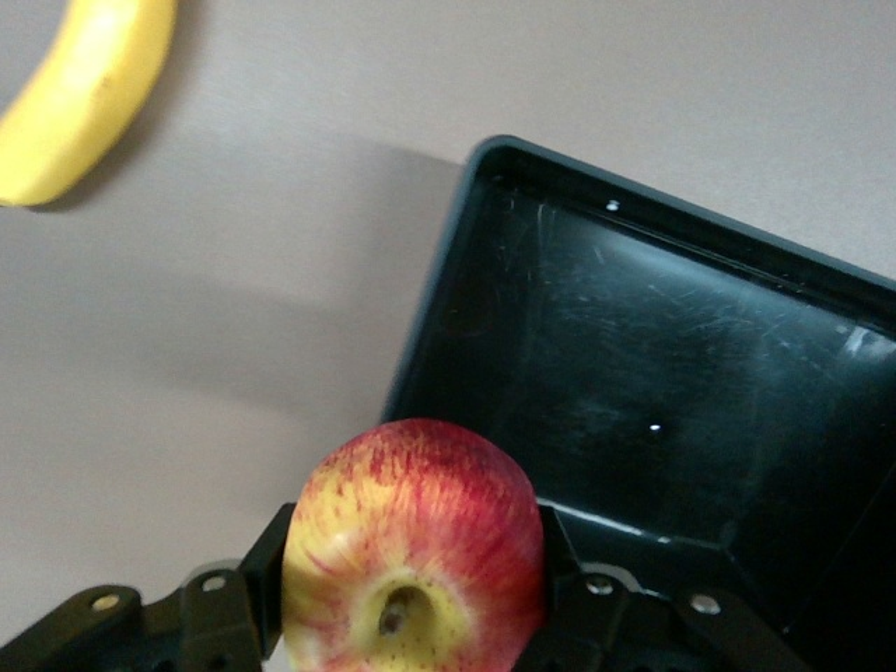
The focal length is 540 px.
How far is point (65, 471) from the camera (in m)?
0.359
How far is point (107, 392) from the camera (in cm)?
34.4
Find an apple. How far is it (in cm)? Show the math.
Pixel: (413, 546)
Opposite edges: (286, 545), (543, 545)
Apparent span = 543 - 286 = 257 px
Actual span ≈ 6.2 cm
Distance = focal length × actual span / apparent span = 540 × 6.2 / 257 = 13.0 cm
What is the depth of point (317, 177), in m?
0.305
